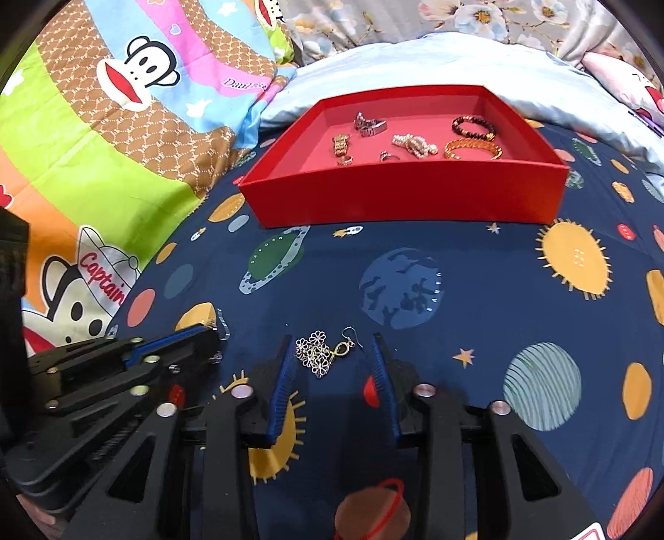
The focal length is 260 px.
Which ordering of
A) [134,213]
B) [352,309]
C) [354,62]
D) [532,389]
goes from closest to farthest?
[532,389] < [352,309] < [134,213] < [354,62]

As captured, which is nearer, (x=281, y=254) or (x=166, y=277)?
(x=281, y=254)

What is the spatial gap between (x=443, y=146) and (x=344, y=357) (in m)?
0.233

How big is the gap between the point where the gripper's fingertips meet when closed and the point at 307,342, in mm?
22

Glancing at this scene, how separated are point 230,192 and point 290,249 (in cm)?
17.1

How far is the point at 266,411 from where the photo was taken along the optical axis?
0.072 meters

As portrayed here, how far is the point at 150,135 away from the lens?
0.295 meters

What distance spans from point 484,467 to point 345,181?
16.6 centimetres

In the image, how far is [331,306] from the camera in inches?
6.10

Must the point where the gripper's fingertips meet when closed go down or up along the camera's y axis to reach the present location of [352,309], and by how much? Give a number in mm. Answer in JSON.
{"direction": "up", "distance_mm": 19}

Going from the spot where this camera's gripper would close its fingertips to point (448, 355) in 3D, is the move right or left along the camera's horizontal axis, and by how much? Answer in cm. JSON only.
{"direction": "right", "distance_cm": 5.7}

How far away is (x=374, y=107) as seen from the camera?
0.301 m

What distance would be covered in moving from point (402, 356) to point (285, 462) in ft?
0.271

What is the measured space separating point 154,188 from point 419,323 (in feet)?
1.195

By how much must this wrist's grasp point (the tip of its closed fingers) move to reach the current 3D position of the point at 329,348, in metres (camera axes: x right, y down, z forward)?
(-0.003, 0.001, 0.009)

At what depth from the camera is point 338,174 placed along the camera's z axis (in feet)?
0.512

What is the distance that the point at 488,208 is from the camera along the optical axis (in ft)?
0.479

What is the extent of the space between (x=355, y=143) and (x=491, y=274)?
0.229m

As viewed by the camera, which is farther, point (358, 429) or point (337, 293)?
point (337, 293)

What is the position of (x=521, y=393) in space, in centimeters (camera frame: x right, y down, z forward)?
(9.2, 5.5, 9.1)

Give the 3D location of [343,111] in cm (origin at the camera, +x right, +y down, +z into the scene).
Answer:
(1.5, -24.3, 31.6)

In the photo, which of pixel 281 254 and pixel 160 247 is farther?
pixel 160 247

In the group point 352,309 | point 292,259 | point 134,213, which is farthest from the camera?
point 134,213

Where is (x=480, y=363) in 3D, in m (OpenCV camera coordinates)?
(0.074, 0.042, 0.109)

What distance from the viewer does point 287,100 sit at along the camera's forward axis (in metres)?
0.396

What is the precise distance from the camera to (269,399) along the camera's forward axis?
77 mm

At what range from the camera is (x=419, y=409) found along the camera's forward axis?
0.070 meters
